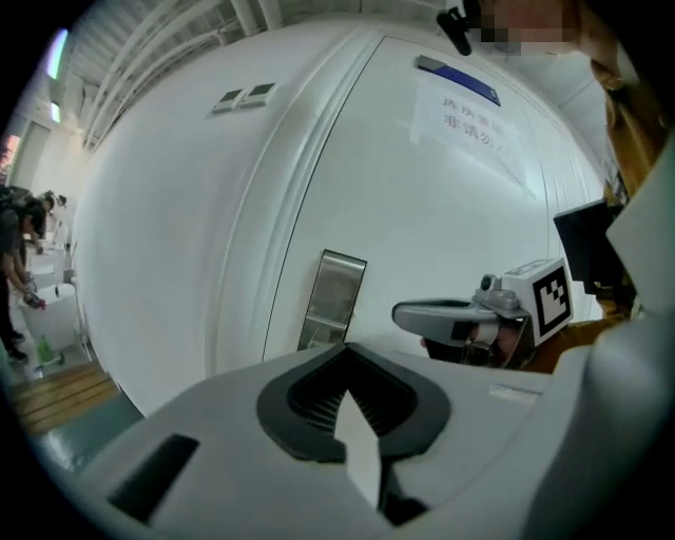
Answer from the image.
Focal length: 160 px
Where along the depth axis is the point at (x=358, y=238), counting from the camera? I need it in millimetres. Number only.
253
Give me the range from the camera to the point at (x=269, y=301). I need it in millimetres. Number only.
253
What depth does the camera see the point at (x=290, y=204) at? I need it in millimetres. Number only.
254
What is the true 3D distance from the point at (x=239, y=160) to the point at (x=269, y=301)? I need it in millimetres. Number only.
281
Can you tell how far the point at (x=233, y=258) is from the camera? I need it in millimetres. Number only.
243
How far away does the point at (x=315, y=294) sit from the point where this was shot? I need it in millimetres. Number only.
245
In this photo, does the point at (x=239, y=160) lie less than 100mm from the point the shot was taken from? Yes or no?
no
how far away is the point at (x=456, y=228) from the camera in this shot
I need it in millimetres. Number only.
241
